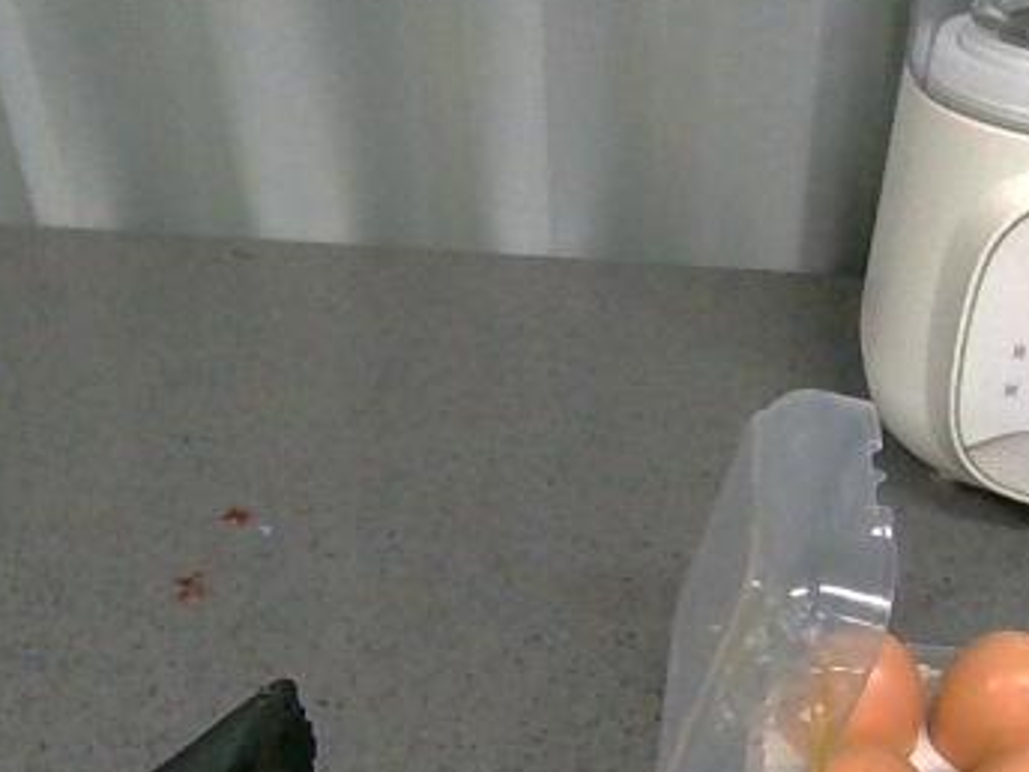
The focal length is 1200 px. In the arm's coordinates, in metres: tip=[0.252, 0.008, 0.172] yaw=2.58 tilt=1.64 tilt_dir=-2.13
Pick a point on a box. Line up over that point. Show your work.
Box: at (728, 764)
Going straight down, the gripper lands: below the image
Offset right in the image ≈ 0.003 m
Offset up in the image ≈ 0.143 m
Image right, in the arm's axes = (cos(yaw), sin(yaw)) = (cos(2.58), sin(2.58)) = (-0.846, 0.533)
Image up, in the arm's axes = (-sin(yaw), cos(yaw)) = (-0.533, -0.846)
Move = offset right * image right + offset up * image up = 0.003 * (-0.846, 0.533) + 0.143 * (-0.533, -0.846) = (-0.079, -0.119) m
Goal = tip + move = (0.252, 0.008) + (-0.079, -0.119) = (0.173, -0.111) m
Length of the move = sqrt((-0.079)^2 + (-0.119)^2) = 0.143 m
Lined up already (within 0.02 m)? 0.143 >= 0.02, so no
